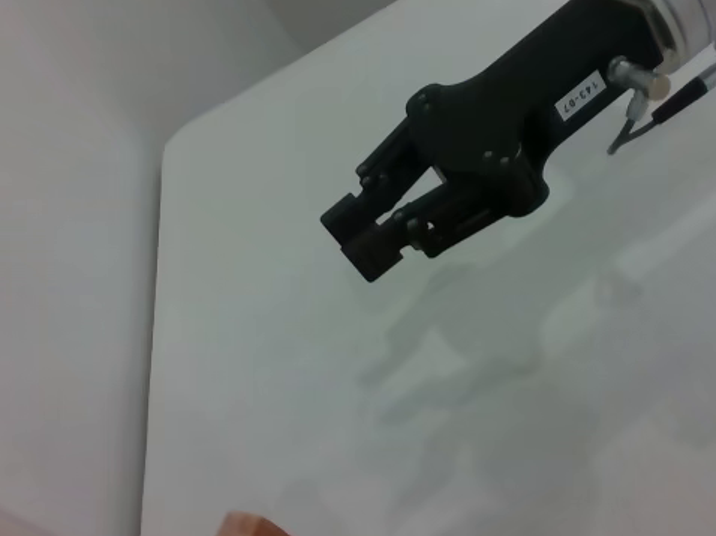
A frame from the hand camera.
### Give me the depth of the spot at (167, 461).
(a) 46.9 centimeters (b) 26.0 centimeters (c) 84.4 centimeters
(a)

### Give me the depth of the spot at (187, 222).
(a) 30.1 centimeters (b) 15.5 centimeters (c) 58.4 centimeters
(c)

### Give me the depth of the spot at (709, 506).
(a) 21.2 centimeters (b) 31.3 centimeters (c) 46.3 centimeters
(b)

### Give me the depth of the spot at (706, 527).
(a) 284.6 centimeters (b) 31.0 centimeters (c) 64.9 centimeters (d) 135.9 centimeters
(b)

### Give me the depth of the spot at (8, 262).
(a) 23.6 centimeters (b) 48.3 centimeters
(b)

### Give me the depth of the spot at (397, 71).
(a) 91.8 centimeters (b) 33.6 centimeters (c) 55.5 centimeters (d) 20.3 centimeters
(c)

